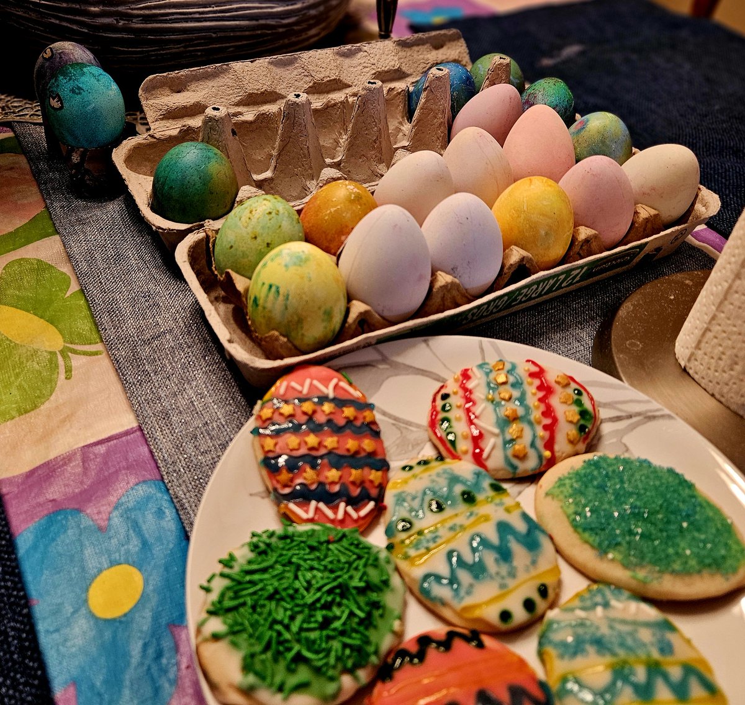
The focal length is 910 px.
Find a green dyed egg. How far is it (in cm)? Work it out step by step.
Position in the image: (298, 295)
Edges: (276, 247), (321, 347)
Span in the image = sqrt((321 - 276)**2 + (347 - 247)**2) = 110 px
Actual span ~ 5.0 cm
Depth = focal length * actual span / span in the image = 910 * 5.0 / 110 = 41.4 cm
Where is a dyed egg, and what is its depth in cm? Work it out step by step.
Position in the image: (387, 262)
Edges: (380, 205), (394, 321)
Span in the image = sqrt((394 - 380)**2 + (321 - 205)**2) = 117 px
Actual span ~ 5.5 cm
Depth = focal length * actual span / span in the image = 910 * 5.5 / 117 = 42.8 cm
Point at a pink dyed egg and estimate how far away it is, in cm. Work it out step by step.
Position in the image: (600, 197)
Edges: (584, 159), (619, 239)
Span in the image = sqrt((619 - 584)**2 + (239 - 159)**2) = 87 px
Actual span ~ 4.6 cm
Depth = focal length * actual span / span in the image = 910 * 4.6 / 87 = 48.1 cm
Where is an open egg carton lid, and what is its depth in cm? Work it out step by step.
Position in the image: (295, 119)
Edges: (113, 157), (468, 66)
Span in the image = sqrt((468 - 113)**2 + (157 - 66)**2) = 366 px
Actual span ~ 22.2 cm
Depth = focal length * actual span / span in the image = 910 * 22.2 / 366 = 55.2 cm
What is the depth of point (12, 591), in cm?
37.3
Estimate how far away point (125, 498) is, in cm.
40.4
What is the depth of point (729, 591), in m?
0.37
